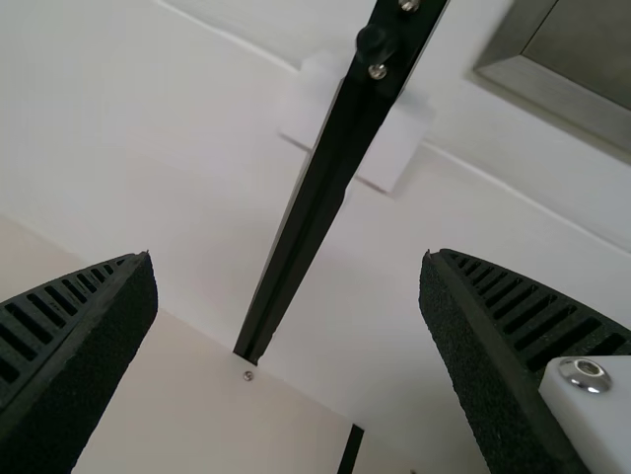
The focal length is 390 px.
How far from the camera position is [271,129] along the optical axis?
1.042ft

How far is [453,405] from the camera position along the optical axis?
1.443ft

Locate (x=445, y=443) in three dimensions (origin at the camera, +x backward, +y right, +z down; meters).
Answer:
(-0.486, 0.163, 0.262)

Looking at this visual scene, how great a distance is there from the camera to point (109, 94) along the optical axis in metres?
0.36

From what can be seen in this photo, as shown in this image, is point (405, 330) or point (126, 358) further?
point (405, 330)

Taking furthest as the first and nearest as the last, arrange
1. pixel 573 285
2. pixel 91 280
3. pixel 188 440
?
pixel 188 440
pixel 573 285
pixel 91 280

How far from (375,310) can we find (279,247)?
117 millimetres

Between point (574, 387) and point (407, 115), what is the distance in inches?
9.00

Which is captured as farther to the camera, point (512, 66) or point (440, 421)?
point (440, 421)

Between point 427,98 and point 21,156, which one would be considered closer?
point 427,98

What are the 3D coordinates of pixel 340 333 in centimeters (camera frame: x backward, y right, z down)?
(-44.0, 2.8, 10.9)

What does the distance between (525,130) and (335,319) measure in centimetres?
27.8

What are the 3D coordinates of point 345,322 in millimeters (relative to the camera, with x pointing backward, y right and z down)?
(-425, 32, 94)

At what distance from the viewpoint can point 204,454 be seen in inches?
17.76

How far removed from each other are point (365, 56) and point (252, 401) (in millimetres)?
442

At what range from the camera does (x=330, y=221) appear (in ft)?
1.12

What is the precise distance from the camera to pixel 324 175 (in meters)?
0.31

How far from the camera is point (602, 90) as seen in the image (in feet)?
1.12

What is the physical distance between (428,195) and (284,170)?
123 millimetres

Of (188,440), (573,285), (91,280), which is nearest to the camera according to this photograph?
(91,280)

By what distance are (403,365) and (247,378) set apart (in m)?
0.22

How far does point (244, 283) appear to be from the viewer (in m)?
0.46

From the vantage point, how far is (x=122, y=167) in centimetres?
41.4
